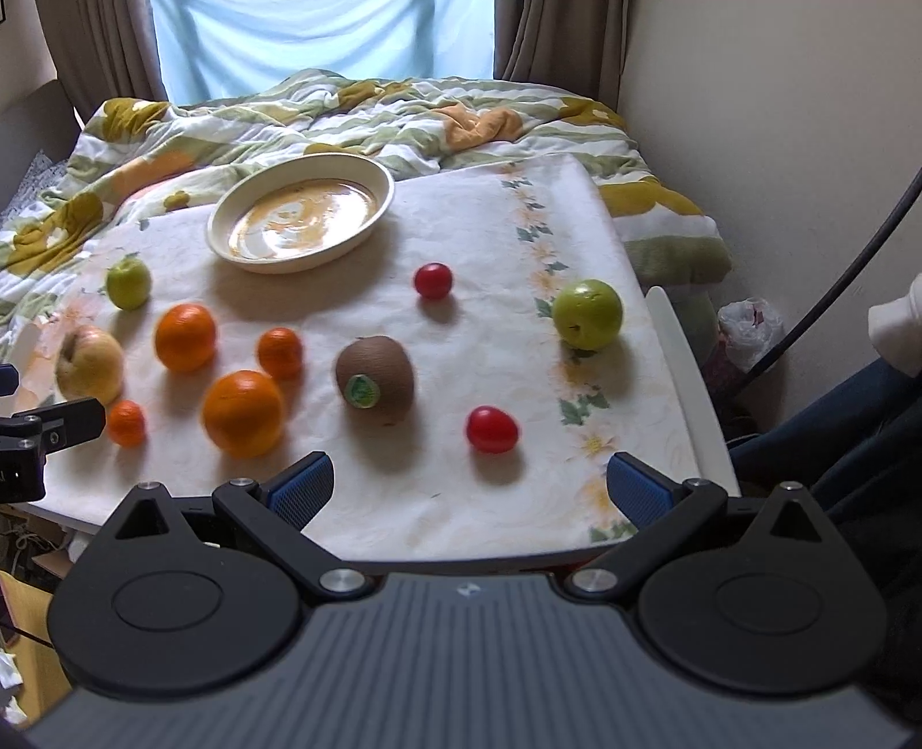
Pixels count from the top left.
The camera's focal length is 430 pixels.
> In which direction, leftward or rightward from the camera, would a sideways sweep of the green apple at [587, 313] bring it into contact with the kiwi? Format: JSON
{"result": "leftward"}
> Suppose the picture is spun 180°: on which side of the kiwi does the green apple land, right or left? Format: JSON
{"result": "left"}
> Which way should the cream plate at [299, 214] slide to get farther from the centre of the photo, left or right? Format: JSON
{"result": "left"}
